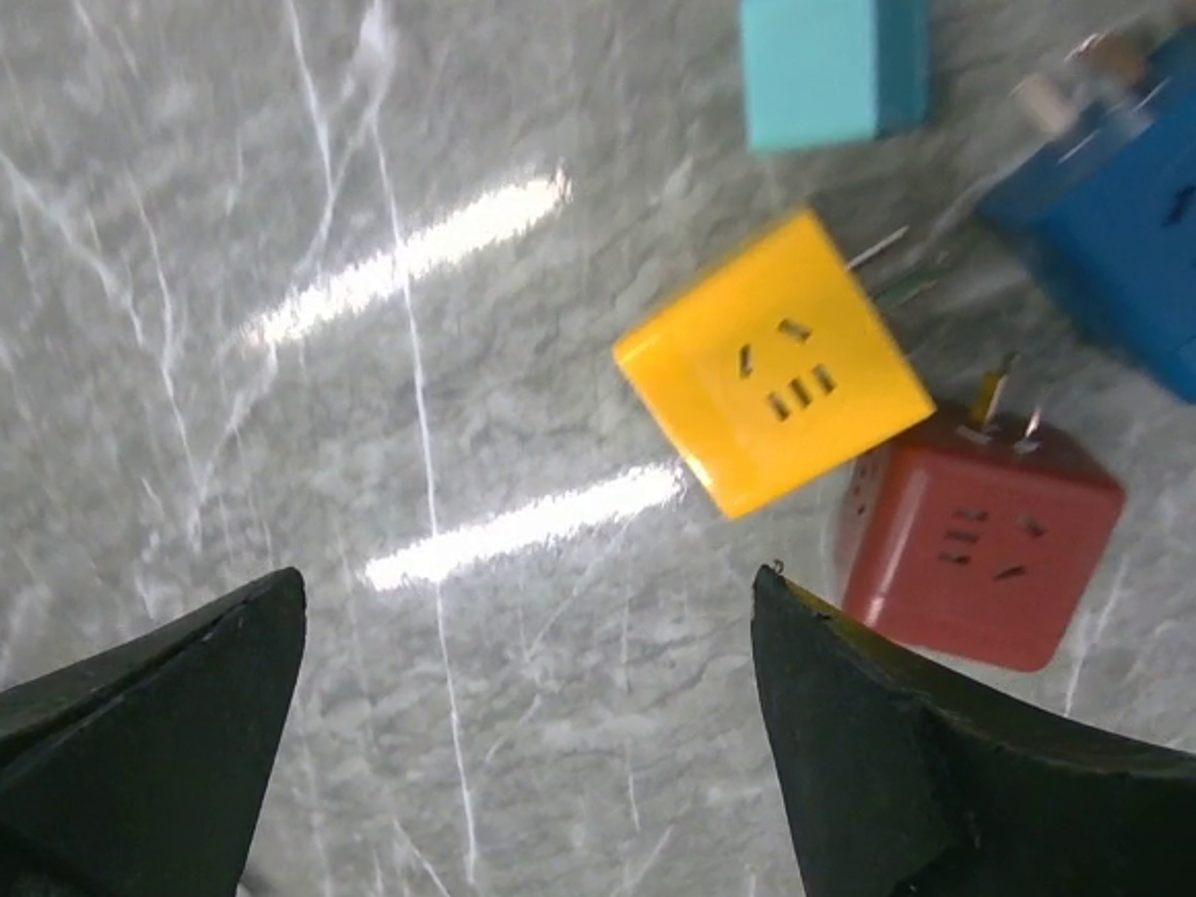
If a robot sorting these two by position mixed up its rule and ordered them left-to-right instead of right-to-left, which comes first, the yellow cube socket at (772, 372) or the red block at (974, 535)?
the yellow cube socket
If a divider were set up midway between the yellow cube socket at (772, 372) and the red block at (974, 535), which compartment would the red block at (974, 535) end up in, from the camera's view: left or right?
right
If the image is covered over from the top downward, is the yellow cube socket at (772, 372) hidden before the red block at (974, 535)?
yes
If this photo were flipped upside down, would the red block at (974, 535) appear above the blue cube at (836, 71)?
yes
